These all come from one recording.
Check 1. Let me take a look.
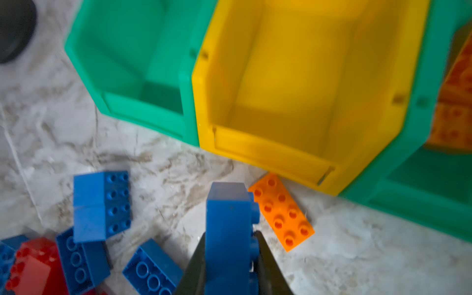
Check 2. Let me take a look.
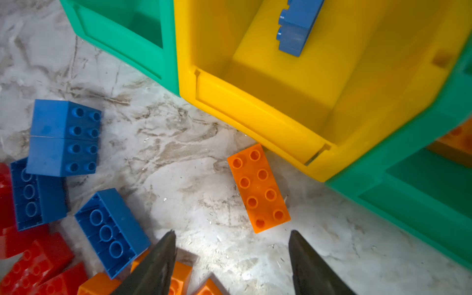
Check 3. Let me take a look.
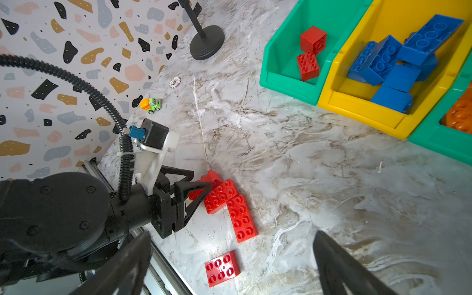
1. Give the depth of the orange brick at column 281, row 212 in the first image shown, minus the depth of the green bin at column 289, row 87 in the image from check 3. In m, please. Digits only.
-0.143
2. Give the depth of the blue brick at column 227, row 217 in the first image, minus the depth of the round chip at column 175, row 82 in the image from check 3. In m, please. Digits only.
-0.429
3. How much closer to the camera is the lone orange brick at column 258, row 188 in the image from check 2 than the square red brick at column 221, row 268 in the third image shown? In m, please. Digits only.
0.116
